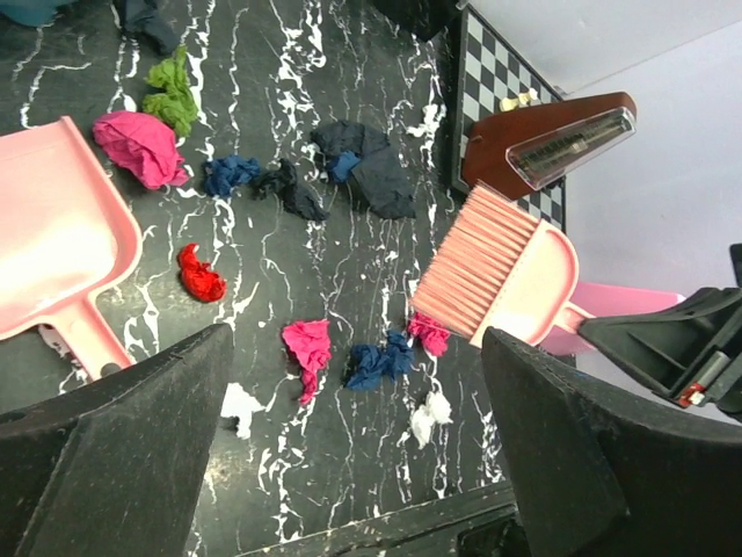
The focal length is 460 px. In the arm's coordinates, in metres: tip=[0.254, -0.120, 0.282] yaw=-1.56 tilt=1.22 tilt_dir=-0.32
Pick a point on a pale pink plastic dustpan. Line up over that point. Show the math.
Pale pink plastic dustpan: pixel (71, 244)
Going straight down, the gripper lands at: (129, 361)
Offset right in the picture ≈ -0.049 m
Offset up in the picture ≈ 0.083 m
Picture right, in the arm's axes = (cos(yaw), sin(yaw)) = (cos(-1.56), sin(-1.56)) = (0.011, -1.000)
Picture up, in the arm's axes = (-sin(yaw), cos(yaw)) = (1.000, 0.011)
Move = offset right · picture right + offset up · picture up = -0.049 · (0.011, -1.000) + 0.083 · (1.000, 0.011) = (0.082, 0.050) m
Target = tip + move = (0.254, -0.120) + (0.082, 0.050) = (0.336, -0.070) m
Length of the move = √(0.082² + 0.050²) = 0.096 m
Lined up already (within 0.02 m)? 0.096 ≥ 0.02, so no
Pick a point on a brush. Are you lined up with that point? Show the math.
Brush: pixel (503, 272)
Going straight down, the gripper lands at: (129, 361)
Offset right in the picture ≈ 0.238 m
Offset up in the picture ≈ 0.077 m
Picture right, in the arm's axes = (cos(yaw), sin(yaw)) = (cos(-1.56), sin(-1.56)) = (0.011, -1.000)
Picture up, in the arm's axes = (-sin(yaw), cos(yaw)) = (1.000, 0.011)
Move = offset right · picture right + offset up · picture up = 0.238 · (0.011, -1.000) + 0.077 · (1.000, 0.011) = (0.080, -0.237) m
Target = tip + move = (0.254, -0.120) + (0.080, -0.237) = (0.334, -0.357) m
Length of the move = √(0.080² + (-0.237)²) = 0.250 m
Lined up (within 0.02 m)? 0.250 ≥ 0.02, so no
